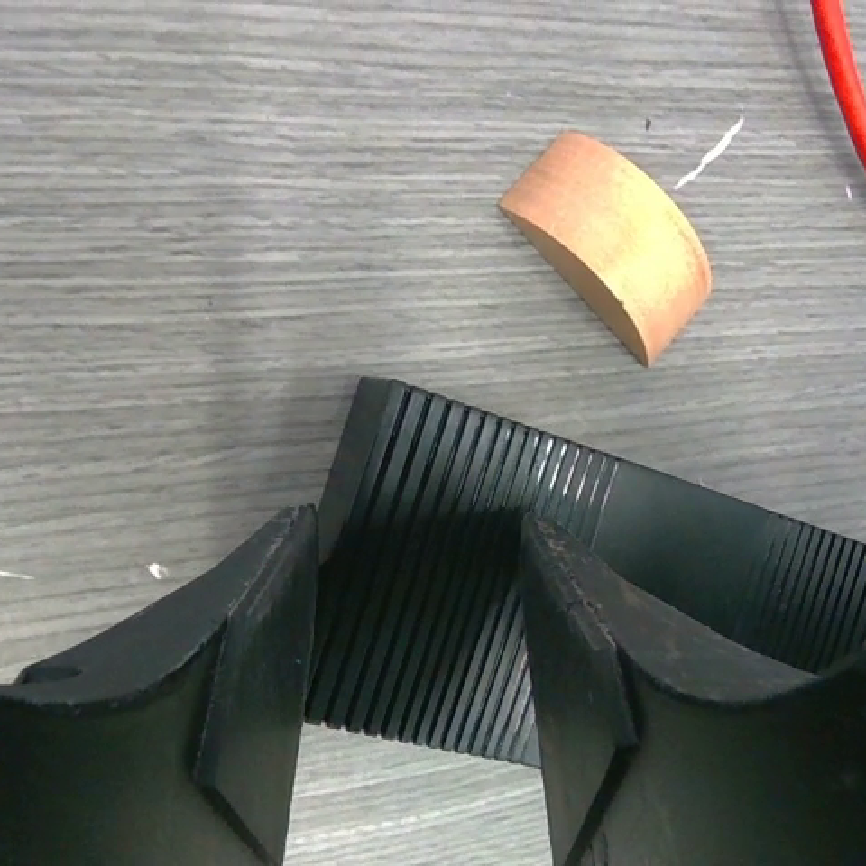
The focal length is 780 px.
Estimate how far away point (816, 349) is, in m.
0.200
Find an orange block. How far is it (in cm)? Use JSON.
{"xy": [601, 221], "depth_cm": 16.6}
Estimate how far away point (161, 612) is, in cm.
9.4
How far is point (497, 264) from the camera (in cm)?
17.4
